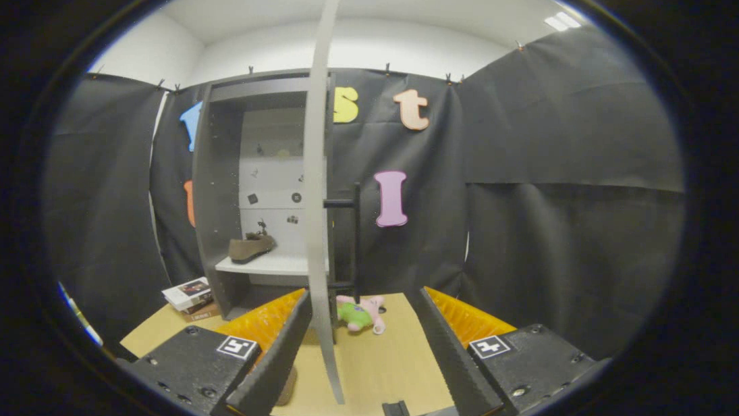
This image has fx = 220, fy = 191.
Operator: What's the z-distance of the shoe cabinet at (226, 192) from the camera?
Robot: 53.6 cm
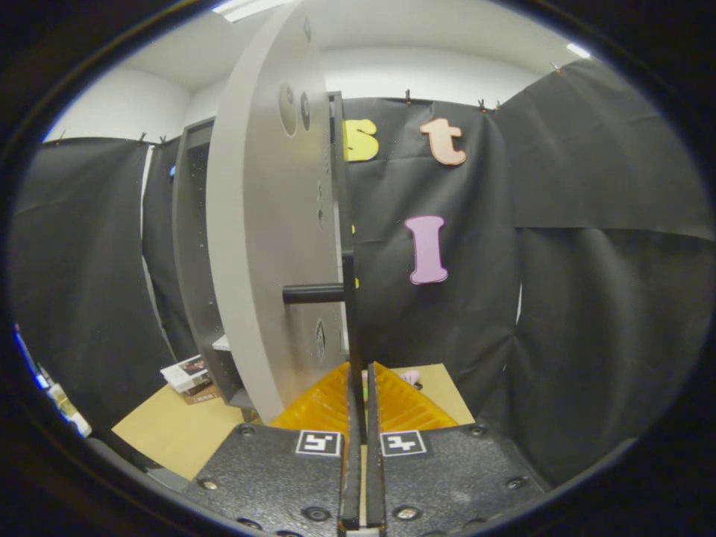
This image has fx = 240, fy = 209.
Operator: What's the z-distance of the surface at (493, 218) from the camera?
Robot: 78.9 cm
